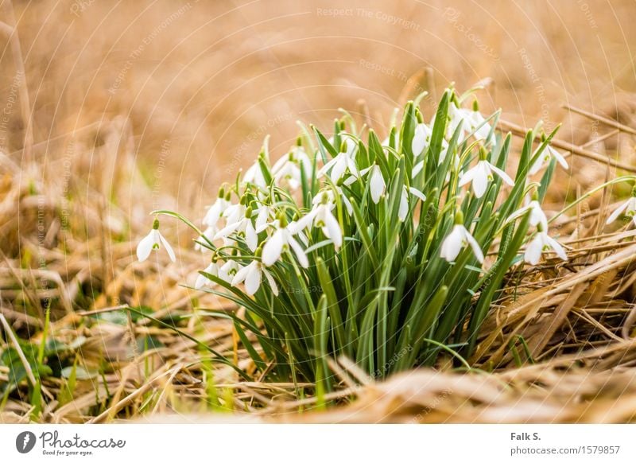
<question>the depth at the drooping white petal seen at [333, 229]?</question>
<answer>around 36.2 cm</answer>
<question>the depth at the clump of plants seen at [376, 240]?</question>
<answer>around 39.7 cm</answer>
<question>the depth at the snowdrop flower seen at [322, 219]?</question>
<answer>around 36.5 cm</answer>
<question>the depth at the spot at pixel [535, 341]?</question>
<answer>around 42.0 cm</answer>
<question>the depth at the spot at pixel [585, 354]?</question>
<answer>around 40.4 cm</answer>
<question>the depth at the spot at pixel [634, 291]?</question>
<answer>around 43.2 cm</answer>
